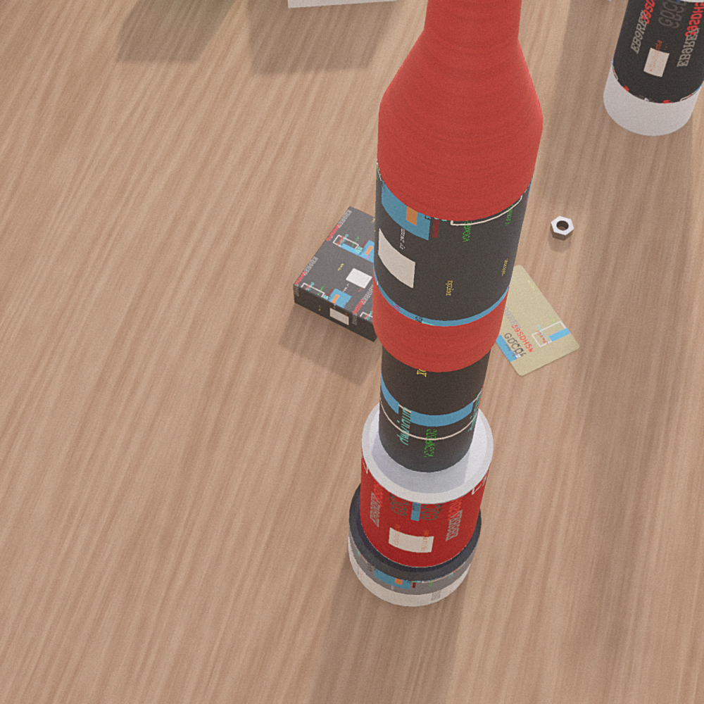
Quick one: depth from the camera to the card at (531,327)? 925mm.
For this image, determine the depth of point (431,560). 742mm.
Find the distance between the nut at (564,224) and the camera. 969mm.
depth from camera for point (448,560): 754mm.
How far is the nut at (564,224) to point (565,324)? 91mm.
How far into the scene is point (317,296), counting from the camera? 908mm.
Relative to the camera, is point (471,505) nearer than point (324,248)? Yes.
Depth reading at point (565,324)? 927mm.
